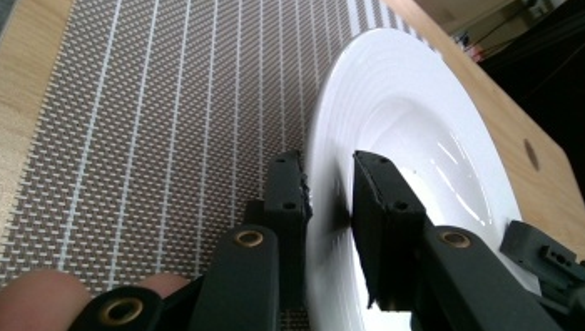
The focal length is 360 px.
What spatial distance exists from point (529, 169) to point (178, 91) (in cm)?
46.8

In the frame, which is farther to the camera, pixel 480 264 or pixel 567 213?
pixel 567 213

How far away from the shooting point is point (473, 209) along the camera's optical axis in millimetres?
215

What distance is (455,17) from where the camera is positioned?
1.824 metres

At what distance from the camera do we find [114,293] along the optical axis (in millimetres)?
59

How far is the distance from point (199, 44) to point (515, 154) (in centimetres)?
41.8

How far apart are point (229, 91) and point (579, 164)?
5.071 ft

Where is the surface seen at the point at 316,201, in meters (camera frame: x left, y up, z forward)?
(-0.006, -0.009, 0.091)

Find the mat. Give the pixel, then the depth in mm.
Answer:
(159, 104), 129 mm

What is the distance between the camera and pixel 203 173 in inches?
5.19

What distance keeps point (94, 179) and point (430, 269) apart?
9.4 cm

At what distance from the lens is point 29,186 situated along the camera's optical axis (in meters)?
0.096

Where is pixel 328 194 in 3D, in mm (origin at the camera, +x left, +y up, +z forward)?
(-10, -8, 98)

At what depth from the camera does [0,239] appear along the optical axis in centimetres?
8.9

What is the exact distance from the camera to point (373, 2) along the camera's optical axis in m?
0.280

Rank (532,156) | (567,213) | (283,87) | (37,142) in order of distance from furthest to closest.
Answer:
1. (567,213)
2. (532,156)
3. (283,87)
4. (37,142)

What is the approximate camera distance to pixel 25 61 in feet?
0.342

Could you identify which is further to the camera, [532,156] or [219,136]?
[532,156]
